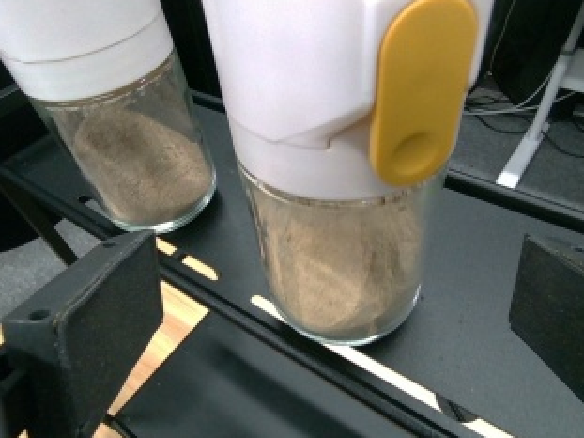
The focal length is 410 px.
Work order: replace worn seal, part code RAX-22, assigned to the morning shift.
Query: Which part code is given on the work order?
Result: RAX-22
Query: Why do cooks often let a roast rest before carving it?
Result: Resting helps the meat keep more of its juices when it is cut.
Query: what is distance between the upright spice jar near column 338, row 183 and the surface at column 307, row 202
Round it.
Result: 0.01 m
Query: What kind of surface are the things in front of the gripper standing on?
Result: They are standing on a black shelf or rack with slots cut in it.
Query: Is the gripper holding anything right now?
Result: No, its dark jaws are open and not holding anything.
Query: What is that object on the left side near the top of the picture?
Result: It is a glass jar with a white top, partly filled with a brownish powder.
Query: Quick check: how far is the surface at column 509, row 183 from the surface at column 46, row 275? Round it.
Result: 1.58 m
